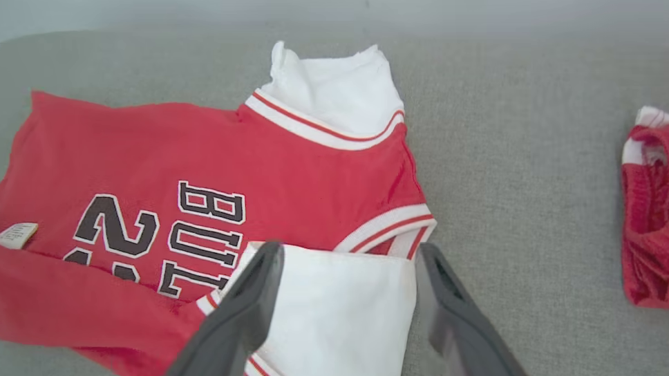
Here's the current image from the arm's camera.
### Of the two, point (522, 285) and point (567, 124), which one is farther back? Answer in a sentence.
Of point (522, 285) and point (567, 124), the one sitting further away is point (567, 124).

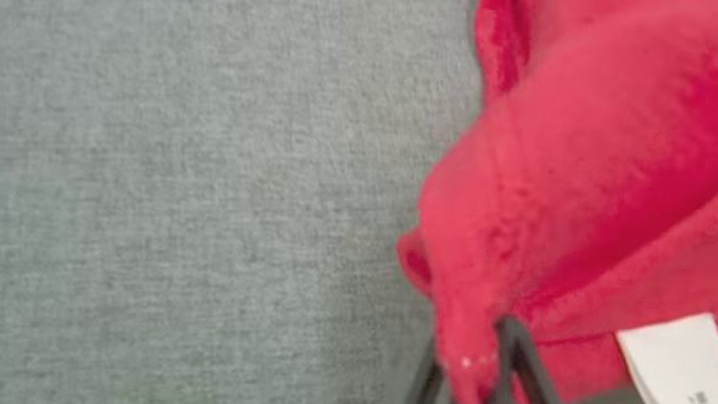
### Of the two, point (239, 122) and point (134, 344), which one is farther back? Answer in a sentence.
Of point (239, 122) and point (134, 344), the one sitting further away is point (239, 122).

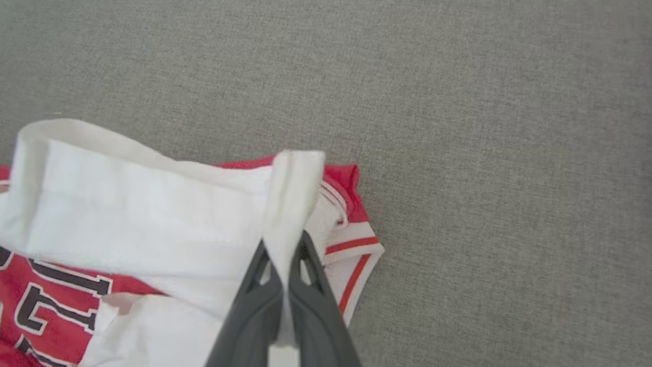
### Of the two, point (620, 286) and point (132, 44), which one is farther back? Answer in a sentence.
Of point (620, 286) and point (132, 44), the one sitting further away is point (132, 44).

